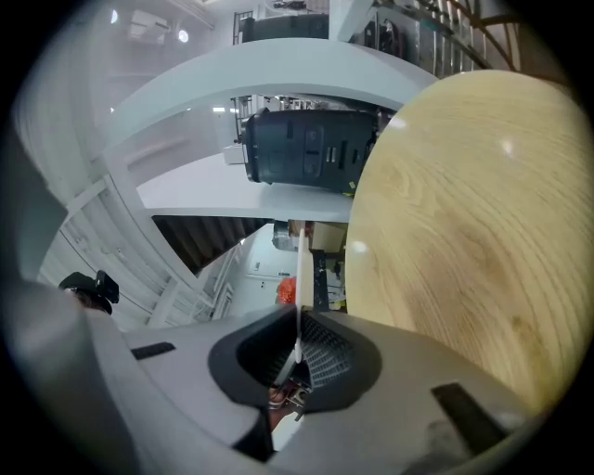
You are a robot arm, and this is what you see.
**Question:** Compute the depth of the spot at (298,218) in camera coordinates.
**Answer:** Around 106.3 cm.

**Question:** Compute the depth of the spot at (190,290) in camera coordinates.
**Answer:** Around 179.9 cm.

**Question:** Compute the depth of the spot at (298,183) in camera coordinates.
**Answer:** Around 101.6 cm.

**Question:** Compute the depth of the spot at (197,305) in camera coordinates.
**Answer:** Around 210.0 cm.

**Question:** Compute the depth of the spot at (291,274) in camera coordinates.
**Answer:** Around 345.9 cm.

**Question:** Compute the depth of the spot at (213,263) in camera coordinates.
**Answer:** Around 249.5 cm.

